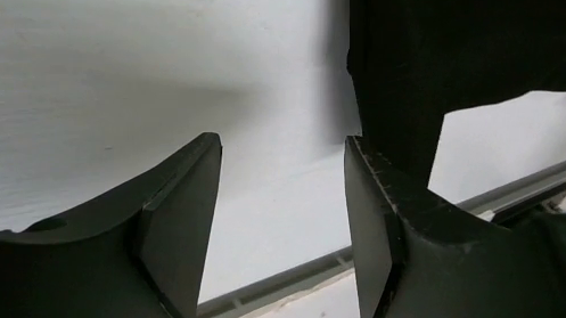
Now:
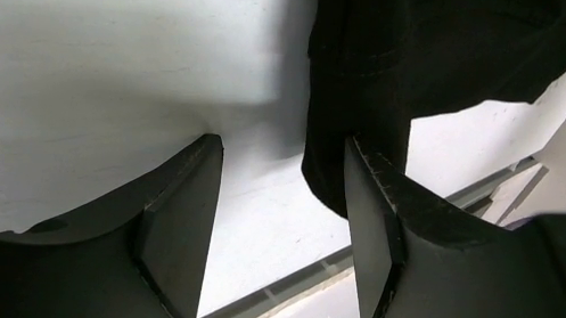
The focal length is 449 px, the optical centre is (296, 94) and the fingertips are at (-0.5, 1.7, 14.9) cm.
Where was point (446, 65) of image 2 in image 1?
[481, 64]
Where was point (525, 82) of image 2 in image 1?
out of view
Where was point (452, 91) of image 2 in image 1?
[493, 85]
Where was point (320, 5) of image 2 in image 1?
[351, 33]
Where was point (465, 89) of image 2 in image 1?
[505, 83]
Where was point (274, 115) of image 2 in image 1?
[325, 109]
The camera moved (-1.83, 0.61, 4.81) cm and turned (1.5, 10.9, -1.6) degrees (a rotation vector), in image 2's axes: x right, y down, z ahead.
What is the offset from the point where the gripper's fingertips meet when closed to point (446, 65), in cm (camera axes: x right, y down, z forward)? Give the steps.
In image 1: (481, 64)
Lens distortion: small
Corrected for the turn = (481, 64) rotated by (-1.5, -10.9, 1.6) degrees = (388, 81)
Shift in x = 388 - 446 = -58 px
Pixels from centre = 388 - 296 = 92 px
Depth = (focal length * move right - pixels from centre * move ahead) / shift = (449 * (-1.83) - 92 * 4.81) / (-58) = (-821.67 - 442.52) / (-58) = -1264.19 / (-58) = 21.8 cm
Right of the camera = (x - centre x) * depth / focal length = (446 - 296) * 21.8 / 449 = 7.3 cm
Down from the camera = (y - centre y) * depth / focal length = (65 - 94) * 21.8 / 449 = -1.4 cm
Offset = (right, down, depth) - fingertips = (7.3, -1.4, 21.8) - (-0.5, 1.7, 14.9) = (7.8, -3.1, 6.9) cm
Between the fingers? no
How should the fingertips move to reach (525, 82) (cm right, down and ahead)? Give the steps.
In image 1: out of view, so can't triangulate
Depth by eye ≈ 29.9 cm
Right of the camera ≈ 15.4 cm
Down from the camera ≈ -0.8 cm
Offset = (right, down, depth) - fingertips = (15.4, -0.8, 29.9) - (-0.5, 1.7, 14.9) = (15.9, -2.5, 15.0) cm
Between the fingers? no
